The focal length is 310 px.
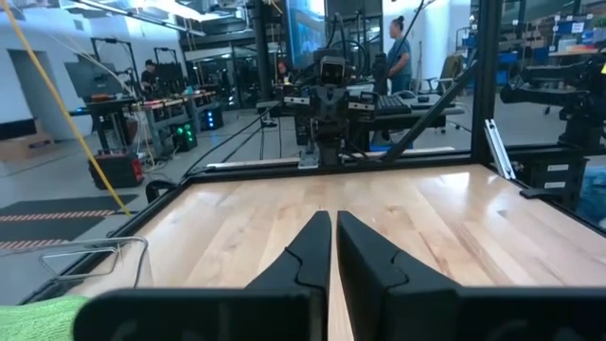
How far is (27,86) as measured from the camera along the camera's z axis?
4960 millimetres

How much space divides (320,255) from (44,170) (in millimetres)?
5673

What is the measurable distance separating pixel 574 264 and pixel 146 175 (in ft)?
13.121

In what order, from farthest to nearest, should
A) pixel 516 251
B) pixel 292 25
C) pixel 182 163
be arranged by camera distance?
pixel 182 163, pixel 292 25, pixel 516 251

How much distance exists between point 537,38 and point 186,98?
185.35 inches

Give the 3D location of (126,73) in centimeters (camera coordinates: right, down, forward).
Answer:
(-241.4, -134.8, 409.5)

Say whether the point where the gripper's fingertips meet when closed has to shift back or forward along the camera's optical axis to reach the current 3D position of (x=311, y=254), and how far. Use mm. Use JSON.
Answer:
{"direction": "back", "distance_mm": 38}

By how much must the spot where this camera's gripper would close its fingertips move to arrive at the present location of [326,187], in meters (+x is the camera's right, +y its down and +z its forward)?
(0.036, 0.012, 0.579)

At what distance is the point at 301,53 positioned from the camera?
49.36 inches

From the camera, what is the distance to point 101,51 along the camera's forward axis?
415.2 centimetres

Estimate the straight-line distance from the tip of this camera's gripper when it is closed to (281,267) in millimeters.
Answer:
46

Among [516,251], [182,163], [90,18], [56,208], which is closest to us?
[516,251]

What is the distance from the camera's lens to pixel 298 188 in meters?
0.691

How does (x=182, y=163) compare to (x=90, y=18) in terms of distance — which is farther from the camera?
(x=90, y=18)

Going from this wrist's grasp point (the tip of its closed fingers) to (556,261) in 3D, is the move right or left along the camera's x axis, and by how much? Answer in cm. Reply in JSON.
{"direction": "right", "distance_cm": 29.9}

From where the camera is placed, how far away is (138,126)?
398.7 cm

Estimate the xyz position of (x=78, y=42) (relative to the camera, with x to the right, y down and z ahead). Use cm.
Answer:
(-332.9, -192.1, 443.5)

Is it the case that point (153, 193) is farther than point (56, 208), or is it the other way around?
point (56, 208)

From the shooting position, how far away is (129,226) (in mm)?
557

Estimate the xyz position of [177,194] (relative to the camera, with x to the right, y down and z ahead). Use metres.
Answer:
(-0.302, 0.050, 0.722)

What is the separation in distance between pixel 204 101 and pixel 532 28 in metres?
4.613

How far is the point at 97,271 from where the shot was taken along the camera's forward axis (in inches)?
17.72

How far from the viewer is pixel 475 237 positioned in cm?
44.2

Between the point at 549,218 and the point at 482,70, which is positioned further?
the point at 482,70

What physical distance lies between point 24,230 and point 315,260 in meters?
3.593

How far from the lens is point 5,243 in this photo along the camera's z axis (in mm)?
2441

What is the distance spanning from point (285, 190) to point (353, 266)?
614 mm
